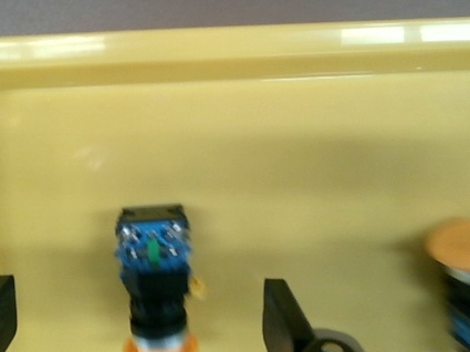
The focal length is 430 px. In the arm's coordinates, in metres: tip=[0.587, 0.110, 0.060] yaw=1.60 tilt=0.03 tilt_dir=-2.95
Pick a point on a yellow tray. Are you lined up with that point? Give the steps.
Yellow tray: pixel (313, 145)
Going straight down, the gripper lands at: (148, 254)
Offset right in the picture ≈ 0.085 m
Offset up in the picture ≈ 0.048 m
Picture right, in the arm's axes = (cos(yaw), sin(yaw)) = (cos(1.60), sin(1.60)) = (-0.029, 1.000)
Picture up, in the arm's axes = (-sin(yaw), cos(yaw)) = (-1.000, -0.029)
Move = offset right × picture right + offset up × picture up = 0.085 × (-0.029, 1.000) + 0.048 × (-1.000, -0.029) = (-0.050, 0.084) m
Target = tip + move = (0.587, 0.110) + (-0.050, 0.084) = (0.537, 0.194) m
Length of the move = √((-0.050)² + 0.084²) = 0.098 m
Lined up (within 0.02 m)? 0.098 ≥ 0.02, so no
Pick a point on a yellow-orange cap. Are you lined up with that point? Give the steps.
Yellow-orange cap: pixel (468, 245)
Going straight down, the gripper lands at: (148, 254)
Offset right in the picture ≈ 0.159 m
Offset up in the picture ≈ -0.002 m
Picture right, in the arm's axes = (cos(yaw), sin(yaw)) = (cos(1.60), sin(1.60)) = (-0.029, 1.000)
Picture up, in the arm's axes = (-sin(yaw), cos(yaw)) = (-1.000, -0.029)
Move = offset right × picture right + offset up × picture up = 0.159 × (-0.029, 1.000) + (-0.002) × (-1.000, -0.029) = (-0.003, 0.159) m
Target = tip + move = (0.587, 0.110) + (-0.003, 0.159) = (0.584, 0.269) m
Length of the move = √((-0.003)² + 0.159²) = 0.159 m
Lined up (within 0.02 m)? 0.159 ≥ 0.02, so no
